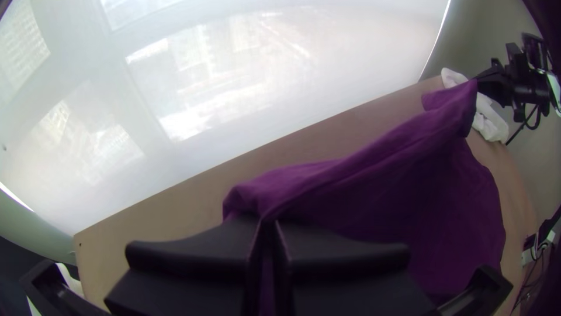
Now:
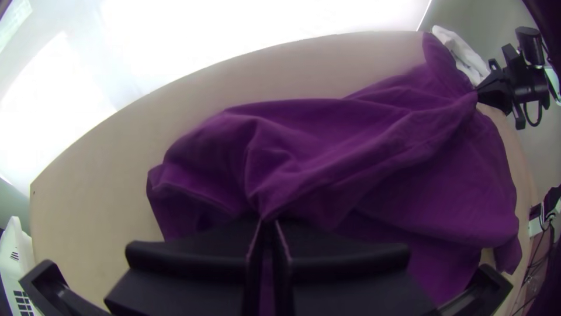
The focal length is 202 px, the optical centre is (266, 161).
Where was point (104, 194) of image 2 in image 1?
hidden
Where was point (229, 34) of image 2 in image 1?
[255, 92]
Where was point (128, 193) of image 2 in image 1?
hidden
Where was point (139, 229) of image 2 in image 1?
hidden
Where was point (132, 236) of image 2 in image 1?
hidden
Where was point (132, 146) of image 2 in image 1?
[191, 224]
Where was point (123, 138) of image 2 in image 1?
[180, 216]
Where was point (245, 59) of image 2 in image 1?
[279, 146]
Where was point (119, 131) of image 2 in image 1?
[175, 208]
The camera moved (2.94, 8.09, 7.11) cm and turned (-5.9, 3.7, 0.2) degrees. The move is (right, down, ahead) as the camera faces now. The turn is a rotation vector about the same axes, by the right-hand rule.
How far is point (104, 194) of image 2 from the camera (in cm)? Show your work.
Match in image 1: hidden, so can't triangulate
Depth: about 16.7 cm
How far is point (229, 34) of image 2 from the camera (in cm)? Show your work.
Match in image 1: (255, 92)
Lens distortion: too large to triangulate
Depth: about 44.0 cm
